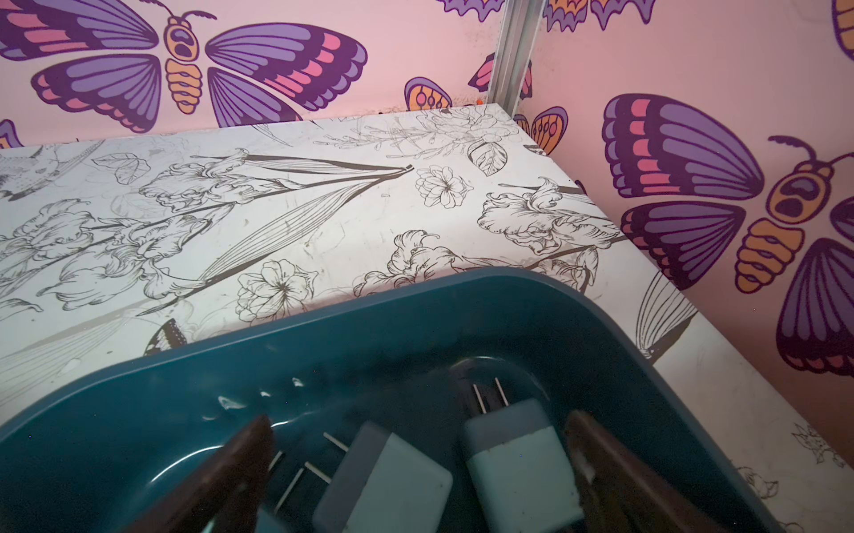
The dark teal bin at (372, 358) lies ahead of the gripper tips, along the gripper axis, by 0.059 m.
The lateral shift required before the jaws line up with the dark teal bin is 0.027 m to the left.
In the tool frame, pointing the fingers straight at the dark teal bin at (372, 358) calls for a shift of 0.027 m to the left and 0.027 m down.
